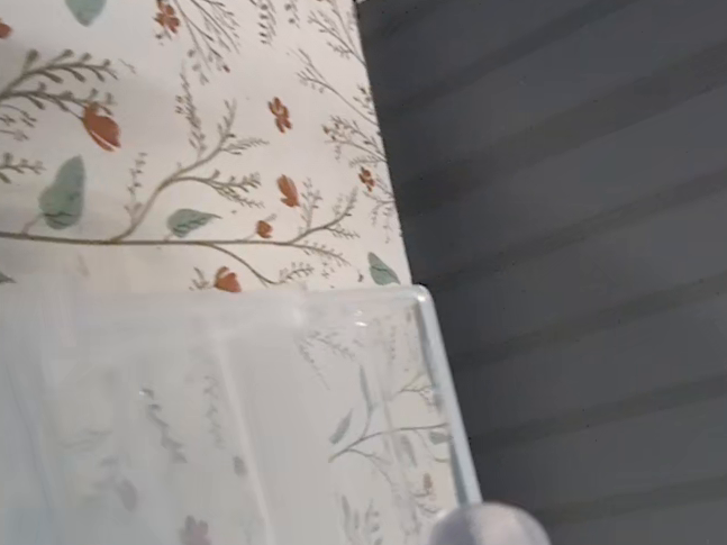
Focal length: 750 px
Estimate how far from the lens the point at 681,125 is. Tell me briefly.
458 millimetres, roughly.

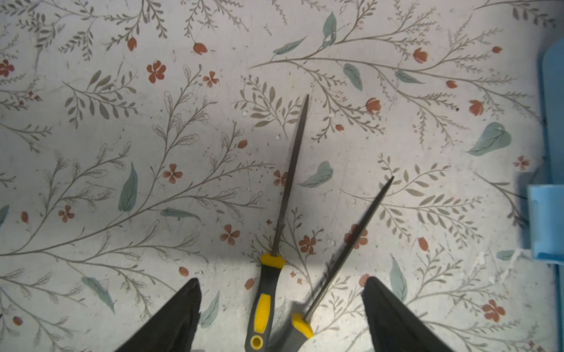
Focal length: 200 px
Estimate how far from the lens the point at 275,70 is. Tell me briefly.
157 millimetres, roughly.

